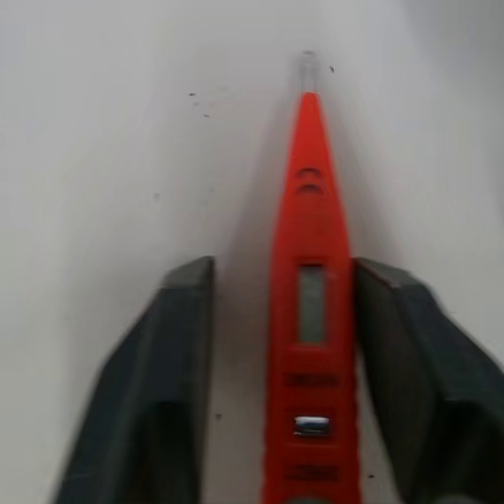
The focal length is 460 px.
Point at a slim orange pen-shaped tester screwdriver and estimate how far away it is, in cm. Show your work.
Position in the image: (306, 307)
Opposite edges: (269, 283), (351, 283)
Size in the image = 351 − 269 = 82 px
Physical size ≈ 1.7 cm
Depth = focal length × physical size / size in the image = 460 × 1.7 / 82 = 9.5 cm
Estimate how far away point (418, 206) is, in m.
0.11
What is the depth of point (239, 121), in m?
0.12
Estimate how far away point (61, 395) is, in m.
0.10
